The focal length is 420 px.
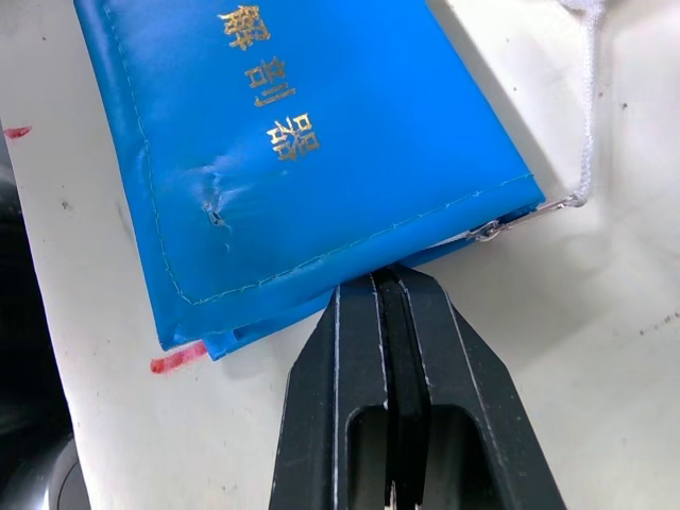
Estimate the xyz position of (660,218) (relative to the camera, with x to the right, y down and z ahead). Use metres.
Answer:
(0.081, -0.008, 0.102)

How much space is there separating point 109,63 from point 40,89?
0.048 meters

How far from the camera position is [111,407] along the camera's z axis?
111 mm

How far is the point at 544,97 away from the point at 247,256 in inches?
3.58

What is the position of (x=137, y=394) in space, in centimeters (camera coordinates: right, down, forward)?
(-5.4, 3.9, 11.2)

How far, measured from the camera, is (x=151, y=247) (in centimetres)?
9.5

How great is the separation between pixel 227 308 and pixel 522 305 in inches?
2.76

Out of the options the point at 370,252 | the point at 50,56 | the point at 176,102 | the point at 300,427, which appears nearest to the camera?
the point at 300,427

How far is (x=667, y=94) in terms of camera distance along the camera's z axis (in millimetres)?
108

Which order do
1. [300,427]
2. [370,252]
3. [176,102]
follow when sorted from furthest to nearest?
1. [176,102]
2. [370,252]
3. [300,427]

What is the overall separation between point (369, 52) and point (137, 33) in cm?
6.7

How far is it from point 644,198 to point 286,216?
90 millimetres

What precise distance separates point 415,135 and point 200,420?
0.090 meters

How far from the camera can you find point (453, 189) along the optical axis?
9.0 cm

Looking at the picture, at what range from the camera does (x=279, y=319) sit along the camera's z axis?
0.329 ft

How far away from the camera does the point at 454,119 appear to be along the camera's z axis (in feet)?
0.318

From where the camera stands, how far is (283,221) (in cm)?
9.2

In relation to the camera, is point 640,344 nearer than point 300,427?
No

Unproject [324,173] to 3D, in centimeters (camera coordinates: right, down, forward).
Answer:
(-0.3, -1.8, 9.5)

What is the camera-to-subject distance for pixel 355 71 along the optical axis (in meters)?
0.103

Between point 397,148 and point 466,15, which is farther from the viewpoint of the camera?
point 466,15

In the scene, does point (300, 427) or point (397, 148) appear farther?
point (397, 148)

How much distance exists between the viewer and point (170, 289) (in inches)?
3.58
